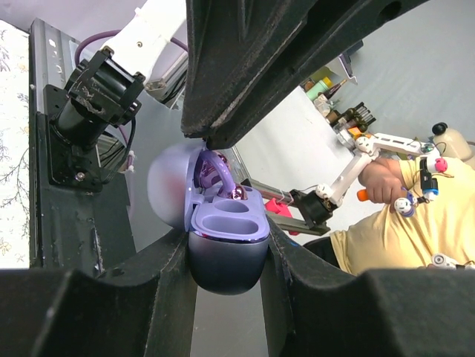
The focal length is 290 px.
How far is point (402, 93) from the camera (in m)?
2.247
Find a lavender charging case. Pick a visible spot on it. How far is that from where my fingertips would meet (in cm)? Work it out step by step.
Where the fingertips would meet: at (229, 216), depth ≈ 14.9 cm
Lavender charging case: at (228, 237), depth ≈ 8.8 cm
Forward = object depth − fingertip depth = 8.8 − 14.9 = -6.1 cm
Right of the fingertips ≈ 0.0 cm
Down from the fingertips ≈ -0.1 cm
Total distance = √(forward² + right² + down²) = √((-6.1)² + 0.0² + (-0.1)²) = 6.1 cm
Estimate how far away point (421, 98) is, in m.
2.163
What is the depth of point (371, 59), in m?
2.444
